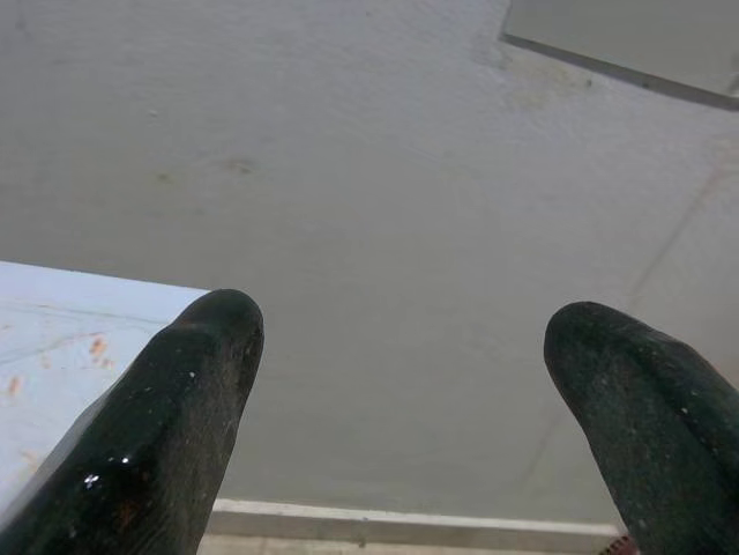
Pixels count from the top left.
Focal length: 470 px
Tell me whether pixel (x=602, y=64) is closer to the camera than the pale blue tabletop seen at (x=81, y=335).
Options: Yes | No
No
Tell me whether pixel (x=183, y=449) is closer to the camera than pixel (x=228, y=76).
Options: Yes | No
Yes
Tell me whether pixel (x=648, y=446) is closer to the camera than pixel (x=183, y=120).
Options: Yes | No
Yes
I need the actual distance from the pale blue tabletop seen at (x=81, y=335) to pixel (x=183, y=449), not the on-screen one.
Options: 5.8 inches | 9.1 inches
5.8 inches
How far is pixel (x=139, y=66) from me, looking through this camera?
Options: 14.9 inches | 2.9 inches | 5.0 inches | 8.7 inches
14.9 inches
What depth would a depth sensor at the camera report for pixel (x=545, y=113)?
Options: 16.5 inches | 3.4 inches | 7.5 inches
16.5 inches
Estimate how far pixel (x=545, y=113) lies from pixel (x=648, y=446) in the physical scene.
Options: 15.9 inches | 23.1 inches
15.9 inches
